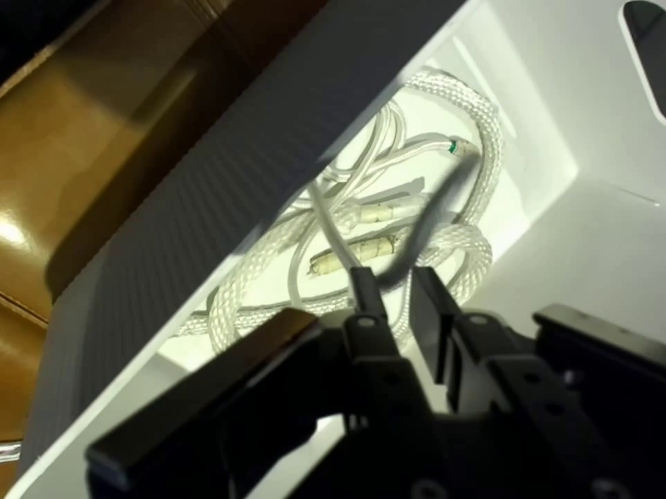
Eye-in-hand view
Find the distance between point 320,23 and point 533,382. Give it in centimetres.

about 26 centimetres

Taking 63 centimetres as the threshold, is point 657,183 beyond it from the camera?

no

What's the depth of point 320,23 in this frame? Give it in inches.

about 12 inches

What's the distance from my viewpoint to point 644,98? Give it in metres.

about 0.31 metres

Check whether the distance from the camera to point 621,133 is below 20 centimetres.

no

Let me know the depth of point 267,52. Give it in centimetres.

about 34 centimetres

